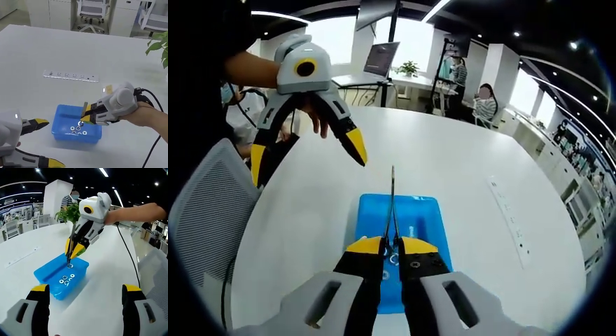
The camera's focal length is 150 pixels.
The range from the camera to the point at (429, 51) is 2.95 m.
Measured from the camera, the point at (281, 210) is 0.22 m away.
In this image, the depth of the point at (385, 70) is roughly 0.67 m.
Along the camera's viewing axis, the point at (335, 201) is 0.26 m out.
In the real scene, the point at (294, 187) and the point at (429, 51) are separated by 4.39 m, point to point.
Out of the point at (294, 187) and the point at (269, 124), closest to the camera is the point at (269, 124).
